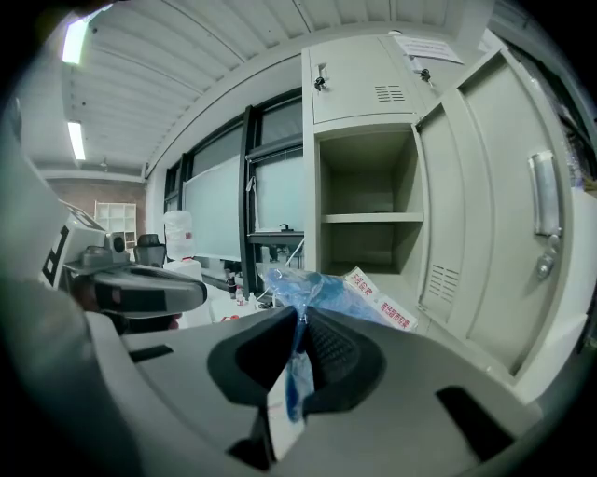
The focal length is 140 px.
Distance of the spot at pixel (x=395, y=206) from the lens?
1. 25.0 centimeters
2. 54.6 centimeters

2. 54.6 centimeters

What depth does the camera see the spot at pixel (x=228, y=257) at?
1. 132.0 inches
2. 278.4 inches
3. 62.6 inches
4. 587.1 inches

3. 62.6 inches

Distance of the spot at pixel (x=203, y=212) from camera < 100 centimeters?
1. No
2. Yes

1. No

